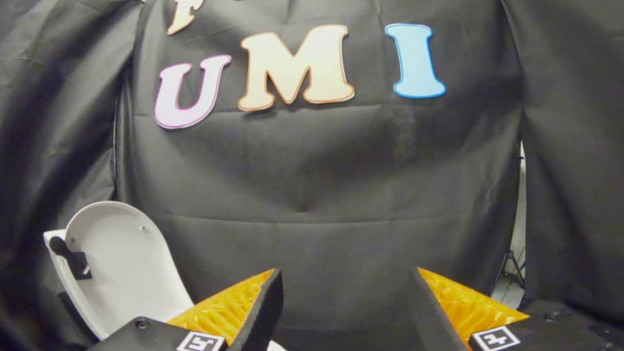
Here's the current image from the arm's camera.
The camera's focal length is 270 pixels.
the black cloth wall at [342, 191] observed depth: 793 mm
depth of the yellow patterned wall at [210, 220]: No yellow patterned wall in view
